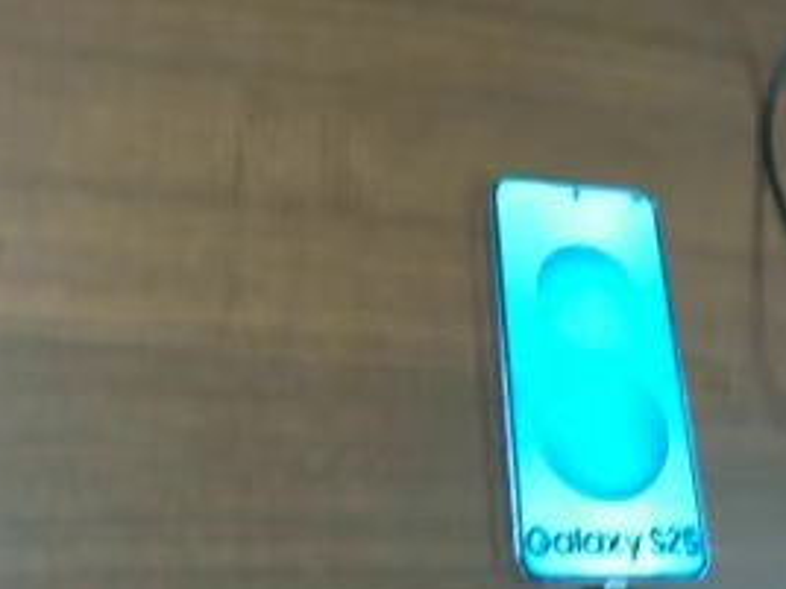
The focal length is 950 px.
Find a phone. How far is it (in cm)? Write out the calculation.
Location: (599, 423)
Endpoints: (584, 186), (614, 577)
Size in pixels = sqrt((614 - 584)**2 + (577 - 186)**2) = 392 px
True size ~ 14.5 cm
Distance = focal length * true size / size in pixels = 950 * 14.5 / 392 = 35.1 cm
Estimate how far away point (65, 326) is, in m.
0.30
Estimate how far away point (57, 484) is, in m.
0.28
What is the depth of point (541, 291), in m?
0.35
